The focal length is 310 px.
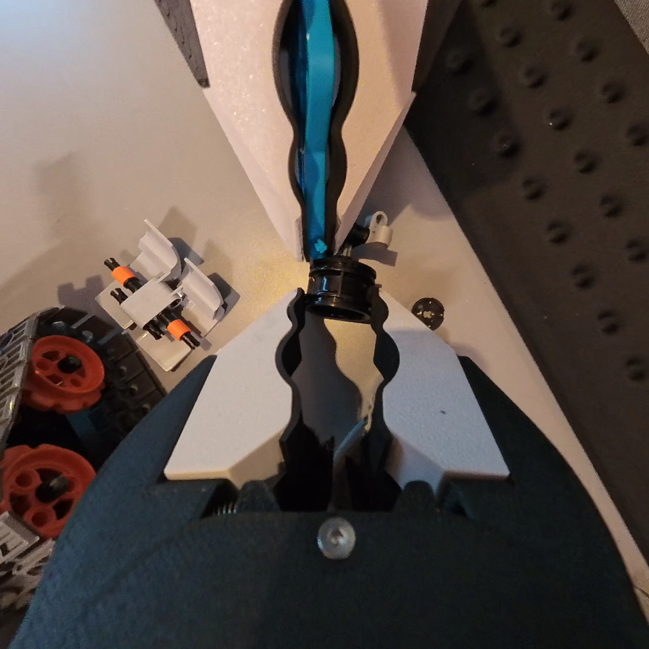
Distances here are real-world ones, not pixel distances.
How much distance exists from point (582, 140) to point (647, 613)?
0.667ft

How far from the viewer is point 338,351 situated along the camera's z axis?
15.5 cm

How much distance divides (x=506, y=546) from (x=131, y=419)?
0.170 m

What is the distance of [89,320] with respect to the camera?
157 mm

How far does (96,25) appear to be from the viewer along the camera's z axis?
0.177 metres

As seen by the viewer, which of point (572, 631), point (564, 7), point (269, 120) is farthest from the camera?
point (564, 7)

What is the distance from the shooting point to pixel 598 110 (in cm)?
12.5

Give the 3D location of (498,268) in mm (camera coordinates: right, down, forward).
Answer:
(81, -26, 138)

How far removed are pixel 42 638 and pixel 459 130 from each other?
0.188 meters

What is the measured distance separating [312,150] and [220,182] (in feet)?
0.259

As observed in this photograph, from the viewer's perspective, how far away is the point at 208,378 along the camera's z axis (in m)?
0.087

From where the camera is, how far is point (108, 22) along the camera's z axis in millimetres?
176

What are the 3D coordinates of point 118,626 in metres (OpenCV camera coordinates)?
(-0.027, 0.040, 0.042)

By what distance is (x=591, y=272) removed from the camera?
0.407ft

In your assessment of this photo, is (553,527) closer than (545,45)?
Yes

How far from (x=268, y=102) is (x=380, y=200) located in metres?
0.078

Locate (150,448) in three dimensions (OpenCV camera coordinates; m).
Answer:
(-0.038, 0.027, 0.069)

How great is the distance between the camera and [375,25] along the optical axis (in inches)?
3.27

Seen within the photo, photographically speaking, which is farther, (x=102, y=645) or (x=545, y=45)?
(x=545, y=45)

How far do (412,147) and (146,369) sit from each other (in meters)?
0.178

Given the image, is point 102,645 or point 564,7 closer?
point 102,645

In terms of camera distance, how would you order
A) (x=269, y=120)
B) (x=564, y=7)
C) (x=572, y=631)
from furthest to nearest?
(x=564, y=7), (x=269, y=120), (x=572, y=631)

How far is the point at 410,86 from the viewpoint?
9.3cm
